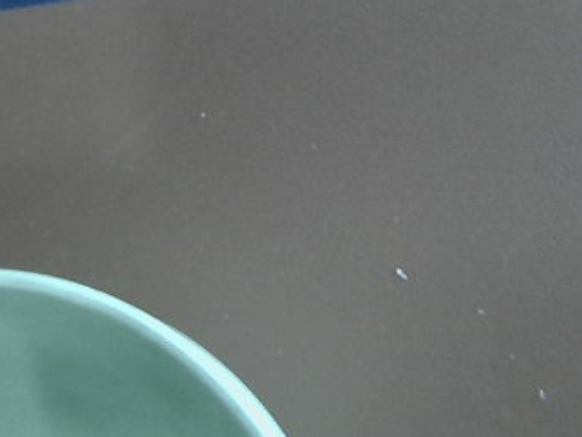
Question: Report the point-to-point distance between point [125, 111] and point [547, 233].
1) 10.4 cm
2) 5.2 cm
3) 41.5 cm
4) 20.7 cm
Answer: 1

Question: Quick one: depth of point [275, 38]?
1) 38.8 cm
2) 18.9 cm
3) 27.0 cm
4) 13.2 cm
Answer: 2

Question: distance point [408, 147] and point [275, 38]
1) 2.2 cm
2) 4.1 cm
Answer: 2

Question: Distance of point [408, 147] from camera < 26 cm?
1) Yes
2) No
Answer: 1

